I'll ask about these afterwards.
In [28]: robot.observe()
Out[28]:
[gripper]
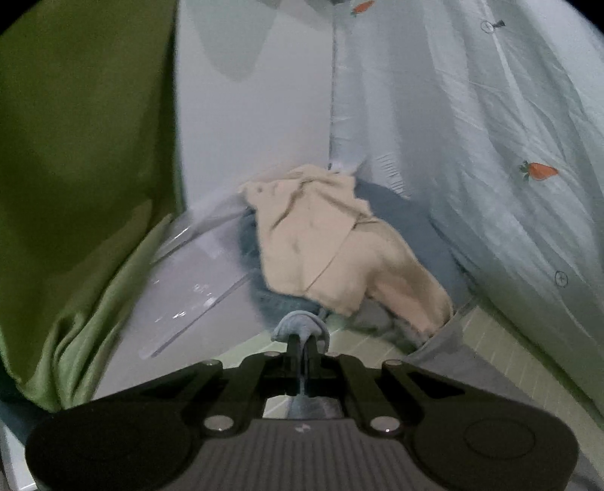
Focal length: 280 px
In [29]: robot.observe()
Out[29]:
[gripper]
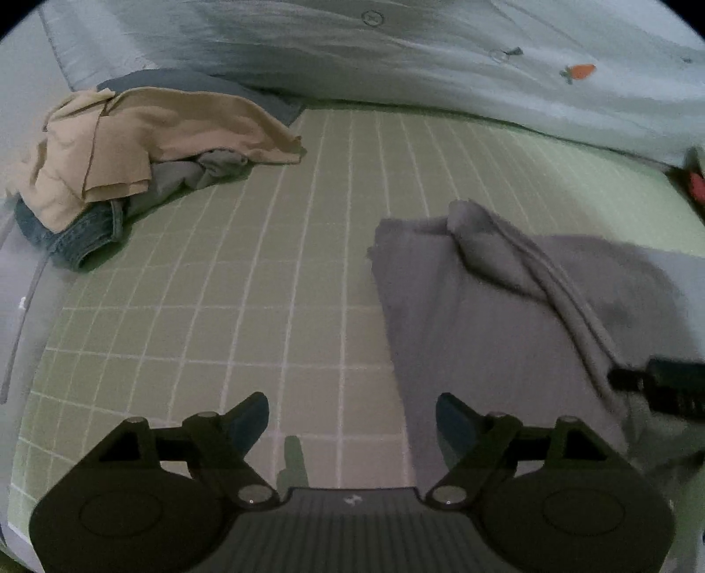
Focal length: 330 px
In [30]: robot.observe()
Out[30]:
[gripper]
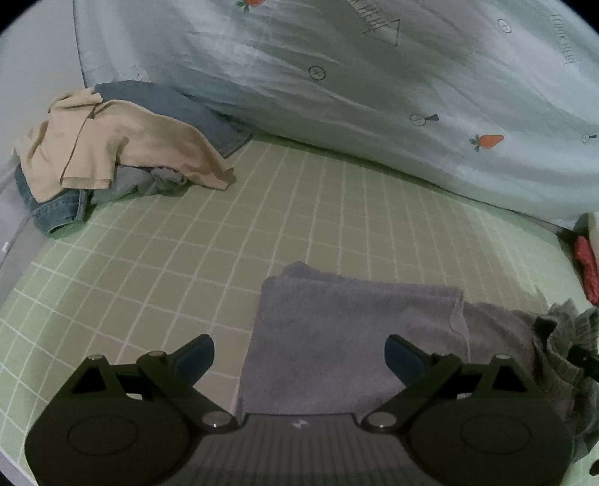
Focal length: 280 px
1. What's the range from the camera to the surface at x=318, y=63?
The surface at x=318, y=63 sits about 13.6 inches away.
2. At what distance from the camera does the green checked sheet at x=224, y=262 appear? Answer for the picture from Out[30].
Its depth is about 11.8 inches.
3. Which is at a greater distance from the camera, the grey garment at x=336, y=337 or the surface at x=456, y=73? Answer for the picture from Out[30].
I'd go with the surface at x=456, y=73.
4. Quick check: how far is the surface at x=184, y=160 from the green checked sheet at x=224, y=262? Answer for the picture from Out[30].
About 7.6 inches apart.
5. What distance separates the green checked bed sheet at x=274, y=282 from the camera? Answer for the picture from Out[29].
I'd estimate 9.9 inches.
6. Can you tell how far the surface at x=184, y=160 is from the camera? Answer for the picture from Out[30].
Around 14.6 inches.
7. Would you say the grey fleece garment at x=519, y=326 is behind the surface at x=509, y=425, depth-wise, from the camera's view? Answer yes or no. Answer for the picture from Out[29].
Yes.
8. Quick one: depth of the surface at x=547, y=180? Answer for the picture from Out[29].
That's 13.8 inches.
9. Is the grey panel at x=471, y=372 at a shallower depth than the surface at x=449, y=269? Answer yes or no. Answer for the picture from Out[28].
Yes.
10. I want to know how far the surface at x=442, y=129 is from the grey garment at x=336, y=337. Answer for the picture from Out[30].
About 15.4 inches, straight-line.
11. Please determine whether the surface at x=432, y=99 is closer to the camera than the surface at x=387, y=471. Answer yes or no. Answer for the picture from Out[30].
No.
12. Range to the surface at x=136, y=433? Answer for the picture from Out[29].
Around 3.0 inches.
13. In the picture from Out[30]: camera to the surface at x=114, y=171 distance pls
That's 13.2 inches.
